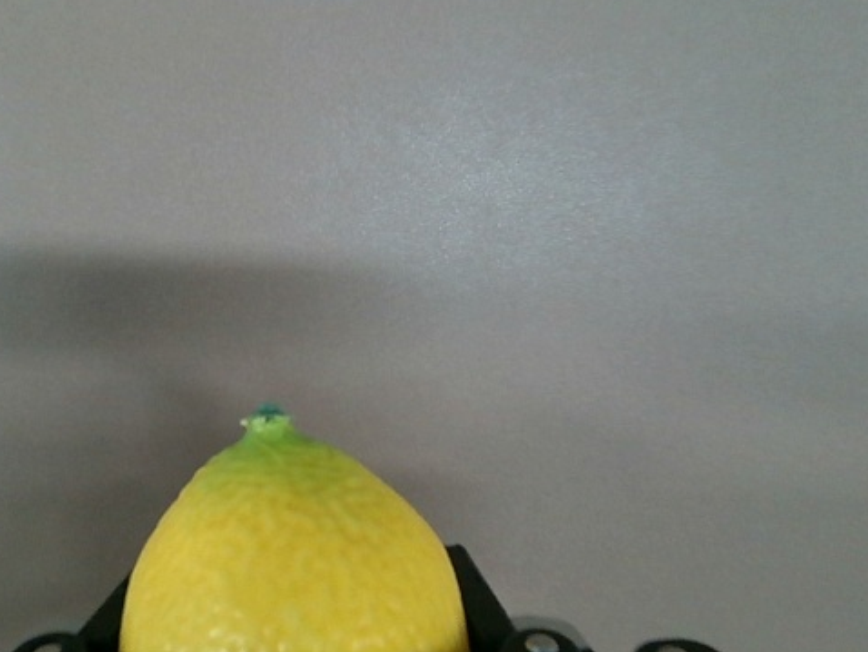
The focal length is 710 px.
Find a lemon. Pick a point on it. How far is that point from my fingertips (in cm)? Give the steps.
Where the fingertips would meet: at (310, 569), depth ≈ 16.4 cm
Lemon: at (293, 614), depth ≈ 9.8 cm
Forward = object depth - fingertip depth = 9.8 - 16.4 = -6.6 cm
Right of the fingertips ≈ 0.2 cm
Down from the fingertips ≈ -1.8 cm
Distance = √(forward² + right² + down²) = √((-6.6)² + 0.2² + (-1.8)²) = 6.8 cm
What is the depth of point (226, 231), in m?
0.216
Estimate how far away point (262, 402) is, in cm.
22.2
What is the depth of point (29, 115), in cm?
21.1
